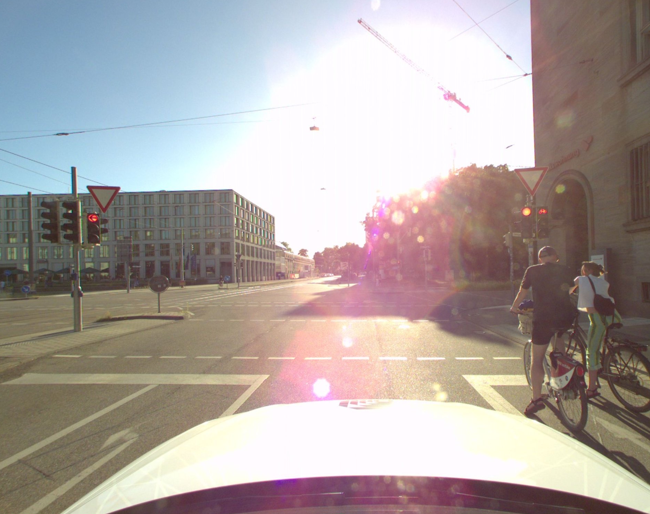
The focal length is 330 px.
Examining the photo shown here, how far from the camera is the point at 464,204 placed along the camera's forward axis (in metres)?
41.0

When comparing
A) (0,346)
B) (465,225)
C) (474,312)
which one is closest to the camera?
(0,346)

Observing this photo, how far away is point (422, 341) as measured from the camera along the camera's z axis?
7.55 metres

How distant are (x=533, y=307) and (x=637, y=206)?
26.7ft

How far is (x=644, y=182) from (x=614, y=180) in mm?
1161

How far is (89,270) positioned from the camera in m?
85.5

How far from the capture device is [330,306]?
1630 centimetres

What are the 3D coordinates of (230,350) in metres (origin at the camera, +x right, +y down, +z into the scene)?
(-1.90, 1.92, 7.09)

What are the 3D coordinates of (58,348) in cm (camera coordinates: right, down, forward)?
(-560, 194, 773)

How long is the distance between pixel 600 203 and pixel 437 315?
628 cm

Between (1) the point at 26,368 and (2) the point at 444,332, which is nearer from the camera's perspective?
(1) the point at 26,368

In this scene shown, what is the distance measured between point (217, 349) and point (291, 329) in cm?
267

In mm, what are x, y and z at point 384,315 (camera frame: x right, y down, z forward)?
(2282, 2188, 12442)

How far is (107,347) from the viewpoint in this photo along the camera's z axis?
25.6 ft

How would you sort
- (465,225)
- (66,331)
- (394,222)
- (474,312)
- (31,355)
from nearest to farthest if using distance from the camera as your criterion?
(31,355), (66,331), (474,312), (465,225), (394,222)

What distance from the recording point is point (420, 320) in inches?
431

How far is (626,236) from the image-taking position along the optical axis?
8.63m

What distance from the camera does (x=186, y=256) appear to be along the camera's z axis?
264ft

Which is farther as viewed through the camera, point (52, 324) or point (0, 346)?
point (52, 324)

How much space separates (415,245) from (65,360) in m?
40.1

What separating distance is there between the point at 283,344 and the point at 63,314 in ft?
43.4

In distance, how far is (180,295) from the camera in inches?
1138

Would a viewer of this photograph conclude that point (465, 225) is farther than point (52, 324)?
Yes
